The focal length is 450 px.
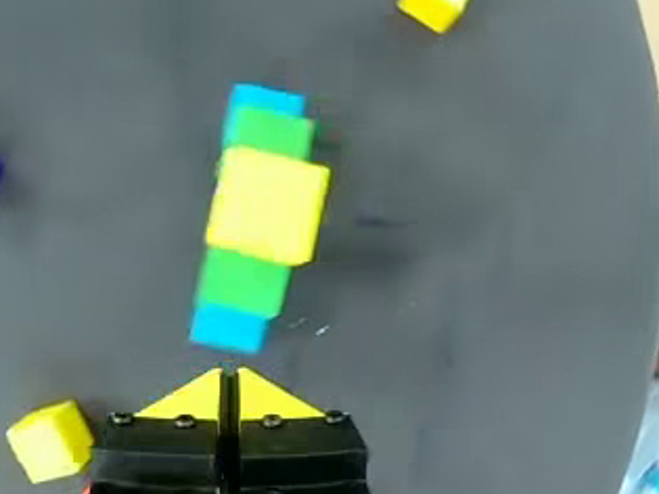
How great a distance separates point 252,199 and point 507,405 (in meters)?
0.210

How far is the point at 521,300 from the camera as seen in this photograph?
0.817 feet

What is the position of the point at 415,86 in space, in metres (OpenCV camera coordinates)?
(0.052, -0.090, 0.240)

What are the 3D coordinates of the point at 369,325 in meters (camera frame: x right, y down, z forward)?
(0.021, 0.041, 0.228)

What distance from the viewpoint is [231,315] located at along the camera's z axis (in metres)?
0.184

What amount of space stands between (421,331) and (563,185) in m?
0.136

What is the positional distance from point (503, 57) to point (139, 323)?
0.883 ft

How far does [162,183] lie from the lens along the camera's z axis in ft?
0.683

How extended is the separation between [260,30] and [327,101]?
56 mm

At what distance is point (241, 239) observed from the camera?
5.02 inches

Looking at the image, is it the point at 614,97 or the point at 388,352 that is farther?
the point at 614,97

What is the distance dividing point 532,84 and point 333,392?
0.227 m

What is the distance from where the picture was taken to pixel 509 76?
25.5 cm

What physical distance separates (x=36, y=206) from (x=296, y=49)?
0.165 m

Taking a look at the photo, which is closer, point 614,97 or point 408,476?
point 408,476

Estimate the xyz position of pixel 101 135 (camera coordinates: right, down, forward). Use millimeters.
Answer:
(-117, -58, 202)

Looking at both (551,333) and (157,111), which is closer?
(157,111)

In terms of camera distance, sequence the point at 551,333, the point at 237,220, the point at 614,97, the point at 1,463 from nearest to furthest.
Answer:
1. the point at 237,220
2. the point at 1,463
3. the point at 551,333
4. the point at 614,97

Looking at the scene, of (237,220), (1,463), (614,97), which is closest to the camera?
(237,220)

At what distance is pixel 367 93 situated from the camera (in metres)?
0.233

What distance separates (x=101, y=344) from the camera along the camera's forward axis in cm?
19.9

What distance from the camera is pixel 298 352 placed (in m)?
0.220

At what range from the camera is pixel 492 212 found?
0.246 metres
